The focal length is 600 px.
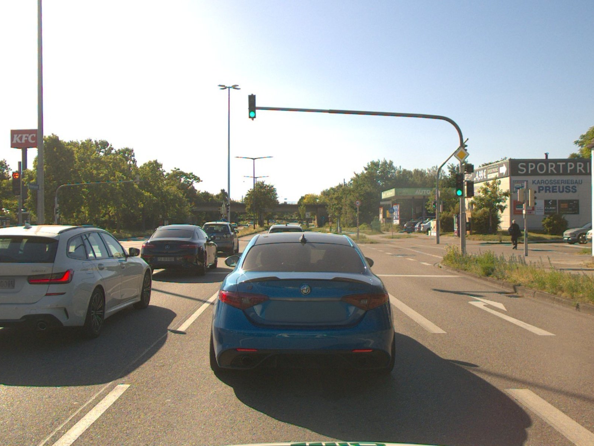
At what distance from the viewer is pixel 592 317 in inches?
415

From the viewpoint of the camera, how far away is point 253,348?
208 inches

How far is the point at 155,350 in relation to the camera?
289 inches

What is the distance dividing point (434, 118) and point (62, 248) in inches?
693

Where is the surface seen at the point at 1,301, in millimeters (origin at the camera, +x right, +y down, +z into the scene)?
(-3353, 844, 6872)

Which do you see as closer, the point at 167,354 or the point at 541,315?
the point at 167,354

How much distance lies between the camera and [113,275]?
8.79 metres

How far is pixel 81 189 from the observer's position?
6881cm

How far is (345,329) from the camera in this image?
17.3ft

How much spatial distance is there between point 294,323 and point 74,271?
348 cm

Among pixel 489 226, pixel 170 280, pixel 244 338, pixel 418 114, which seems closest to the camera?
pixel 244 338

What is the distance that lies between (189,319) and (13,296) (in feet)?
10.6

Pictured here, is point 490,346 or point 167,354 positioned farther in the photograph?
point 490,346

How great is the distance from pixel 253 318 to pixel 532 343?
14.8 feet

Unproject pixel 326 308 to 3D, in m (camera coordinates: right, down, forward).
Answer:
(0.26, 0.72, 5.33)

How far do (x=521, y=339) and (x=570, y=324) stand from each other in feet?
6.14

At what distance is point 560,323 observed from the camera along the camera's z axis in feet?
31.8

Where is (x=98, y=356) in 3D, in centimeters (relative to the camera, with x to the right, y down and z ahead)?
(-225, 144, 684)

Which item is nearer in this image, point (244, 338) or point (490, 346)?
point (244, 338)

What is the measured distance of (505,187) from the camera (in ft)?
177

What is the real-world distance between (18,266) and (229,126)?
53167 millimetres

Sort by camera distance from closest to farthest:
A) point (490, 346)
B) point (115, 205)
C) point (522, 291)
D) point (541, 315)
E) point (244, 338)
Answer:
1. point (244, 338)
2. point (490, 346)
3. point (541, 315)
4. point (522, 291)
5. point (115, 205)

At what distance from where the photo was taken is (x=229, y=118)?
194ft
